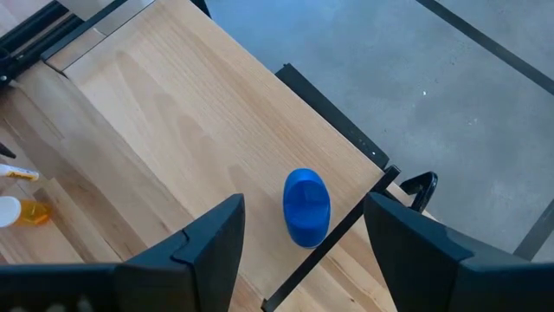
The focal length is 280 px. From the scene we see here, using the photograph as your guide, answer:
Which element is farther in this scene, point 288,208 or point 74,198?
point 74,198

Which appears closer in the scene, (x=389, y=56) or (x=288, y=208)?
(x=288, y=208)

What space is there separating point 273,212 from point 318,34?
4.828 ft

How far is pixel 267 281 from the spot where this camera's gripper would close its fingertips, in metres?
0.229

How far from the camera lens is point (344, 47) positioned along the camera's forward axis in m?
1.546

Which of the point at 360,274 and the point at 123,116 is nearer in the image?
the point at 123,116

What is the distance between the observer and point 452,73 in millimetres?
1501

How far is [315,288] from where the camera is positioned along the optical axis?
0.445 meters

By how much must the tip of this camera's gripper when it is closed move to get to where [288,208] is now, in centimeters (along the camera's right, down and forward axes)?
(-0.5, 2.5, 12.9)

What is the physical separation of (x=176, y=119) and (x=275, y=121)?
0.127 meters

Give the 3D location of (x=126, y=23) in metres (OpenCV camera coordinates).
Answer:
(-0.221, -0.189, 0.394)

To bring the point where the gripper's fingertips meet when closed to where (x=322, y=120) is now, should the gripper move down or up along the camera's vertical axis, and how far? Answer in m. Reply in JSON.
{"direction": "up", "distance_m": 0.064}

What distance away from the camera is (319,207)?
0.772 feet

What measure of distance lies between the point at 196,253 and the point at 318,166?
284 millimetres

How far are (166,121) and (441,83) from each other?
1.547m

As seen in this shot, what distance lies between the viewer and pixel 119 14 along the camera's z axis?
38.6 centimetres

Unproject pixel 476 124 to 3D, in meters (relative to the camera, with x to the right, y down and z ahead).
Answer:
(0.999, -0.168, 1.425)

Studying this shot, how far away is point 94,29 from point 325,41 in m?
1.365

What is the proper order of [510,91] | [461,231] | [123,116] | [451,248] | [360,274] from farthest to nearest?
[510,91], [461,231], [360,274], [123,116], [451,248]

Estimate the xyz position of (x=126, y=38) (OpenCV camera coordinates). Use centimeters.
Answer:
(-21.7, -16.5, 38.7)

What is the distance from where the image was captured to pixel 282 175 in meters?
0.335

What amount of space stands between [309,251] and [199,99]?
0.232m

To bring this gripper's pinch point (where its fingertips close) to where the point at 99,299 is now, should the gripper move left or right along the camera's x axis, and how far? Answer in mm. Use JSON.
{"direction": "left", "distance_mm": 34}

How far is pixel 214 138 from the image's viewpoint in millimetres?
348

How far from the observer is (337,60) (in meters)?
1.525

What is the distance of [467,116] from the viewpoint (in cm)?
143.5

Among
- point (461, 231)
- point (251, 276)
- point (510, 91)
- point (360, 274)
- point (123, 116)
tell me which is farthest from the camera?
point (510, 91)
